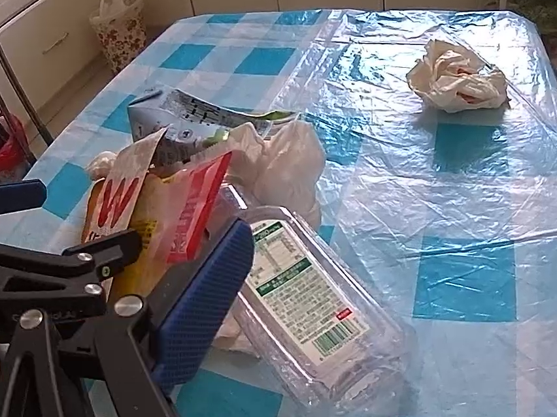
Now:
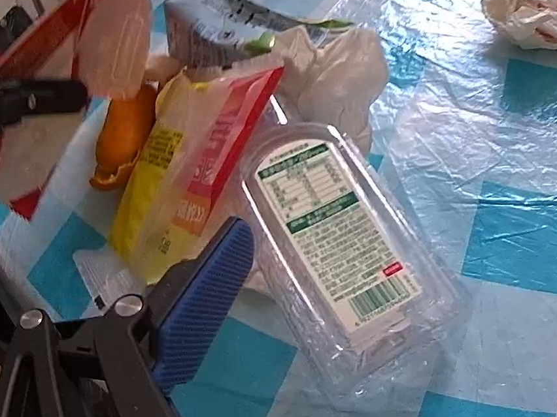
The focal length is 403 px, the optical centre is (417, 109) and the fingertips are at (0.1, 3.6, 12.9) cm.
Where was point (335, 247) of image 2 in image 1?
[297, 303]
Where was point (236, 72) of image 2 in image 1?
[195, 162]
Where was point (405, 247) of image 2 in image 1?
[355, 298]
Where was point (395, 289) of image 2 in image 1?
[348, 329]
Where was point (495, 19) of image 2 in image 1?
[420, 90]
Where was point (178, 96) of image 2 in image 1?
[150, 191]
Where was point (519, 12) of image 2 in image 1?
[439, 81]
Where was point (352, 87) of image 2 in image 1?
[296, 172]
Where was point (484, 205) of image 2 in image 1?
[426, 257]
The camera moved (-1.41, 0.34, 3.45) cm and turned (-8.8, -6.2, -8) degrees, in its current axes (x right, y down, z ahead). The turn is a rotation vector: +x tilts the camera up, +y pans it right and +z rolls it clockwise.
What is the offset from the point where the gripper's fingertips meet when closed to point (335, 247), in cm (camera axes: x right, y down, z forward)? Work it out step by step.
Same point in image 1: (297, 303)
Lens distortion: too large to triangulate
Depth ≈ 12.3 cm
Right of the camera ≈ -2.6 cm
Down from the camera ≈ 4.5 cm
Offset = (right, down, depth) − fingertips = (-2.6, 4.5, 12.3) − (0.1, 3.6, 12.9) = (-2.7, 0.9, -0.6) cm
Between the fingers? maybe
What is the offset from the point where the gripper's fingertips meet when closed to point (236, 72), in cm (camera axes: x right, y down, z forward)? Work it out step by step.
Same point in image 1: (195, 162)
Lens distortion: too large to triangulate
Depth ≈ 17.1 cm
Right of the camera ≈ -8.3 cm
Down from the camera ≈ -1.7 cm
Offset = (right, down, depth) − fingertips = (-8.3, -1.7, 17.1) − (0.1, 3.6, 12.9) = (-8.4, -5.3, 4.2) cm
Between the fingers? no
